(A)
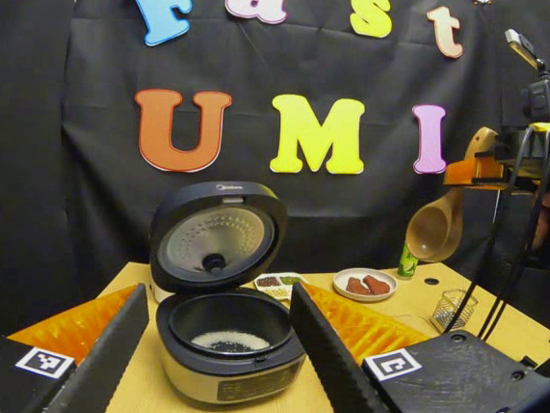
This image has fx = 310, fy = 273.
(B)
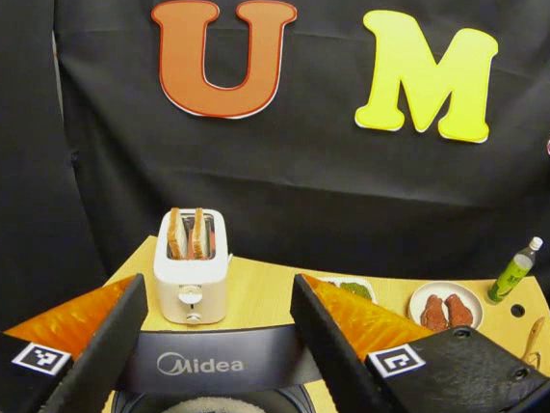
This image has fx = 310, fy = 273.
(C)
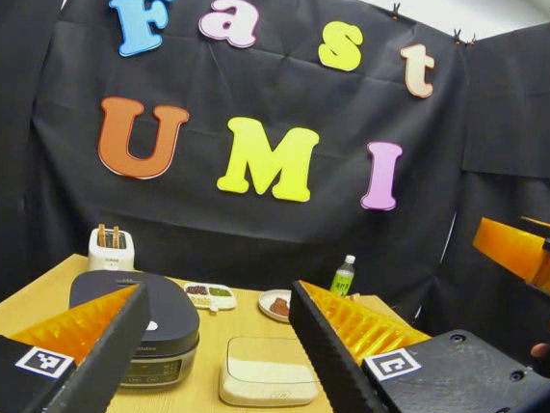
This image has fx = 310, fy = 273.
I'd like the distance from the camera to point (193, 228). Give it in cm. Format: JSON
{"estimate_cm": 102.1}
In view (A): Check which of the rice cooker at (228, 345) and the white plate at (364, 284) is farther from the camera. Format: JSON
{"estimate": "white plate"}
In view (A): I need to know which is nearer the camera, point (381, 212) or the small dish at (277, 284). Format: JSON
{"estimate": "small dish at (277, 284)"}
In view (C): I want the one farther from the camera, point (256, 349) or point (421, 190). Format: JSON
{"estimate": "point (421, 190)"}
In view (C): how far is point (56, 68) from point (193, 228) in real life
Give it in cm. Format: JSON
{"estimate_cm": 80.2}
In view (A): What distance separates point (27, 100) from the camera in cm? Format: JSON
{"estimate_cm": 60.4}
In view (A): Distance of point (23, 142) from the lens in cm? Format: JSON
{"estimate_cm": 62.2}
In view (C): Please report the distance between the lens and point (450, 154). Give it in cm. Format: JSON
{"estimate_cm": 112.0}
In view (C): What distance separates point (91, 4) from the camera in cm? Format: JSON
{"estimate_cm": 73.8}
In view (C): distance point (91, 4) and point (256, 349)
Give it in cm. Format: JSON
{"estimate_cm": 131.2}
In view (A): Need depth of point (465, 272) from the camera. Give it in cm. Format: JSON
{"estimate_cm": 107.5}
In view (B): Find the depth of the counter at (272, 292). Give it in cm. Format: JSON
{"estimate_cm": 61.3}
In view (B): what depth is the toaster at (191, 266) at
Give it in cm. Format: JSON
{"estimate_cm": 43.6}
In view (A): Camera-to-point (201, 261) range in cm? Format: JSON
{"estimate_cm": 49.0}
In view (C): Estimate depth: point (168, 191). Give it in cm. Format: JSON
{"estimate_cm": 97.9}
